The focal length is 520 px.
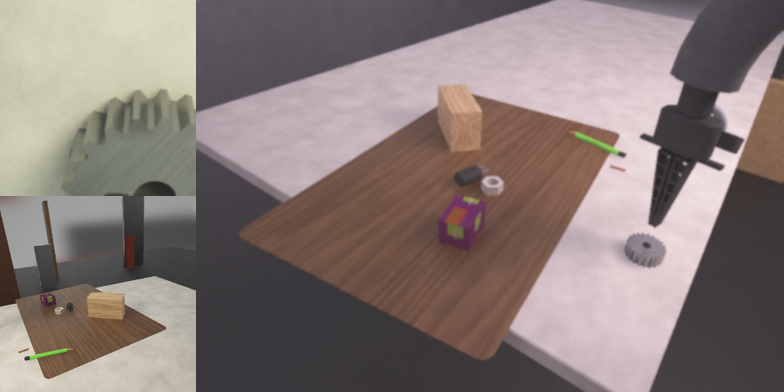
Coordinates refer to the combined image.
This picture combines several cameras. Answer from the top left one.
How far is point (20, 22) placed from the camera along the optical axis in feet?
0.509

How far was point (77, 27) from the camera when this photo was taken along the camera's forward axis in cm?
15.4

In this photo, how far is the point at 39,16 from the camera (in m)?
0.154

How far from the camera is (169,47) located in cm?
15.4

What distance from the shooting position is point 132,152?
14.9 cm

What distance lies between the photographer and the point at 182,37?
153mm

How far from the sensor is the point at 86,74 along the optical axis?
161 mm
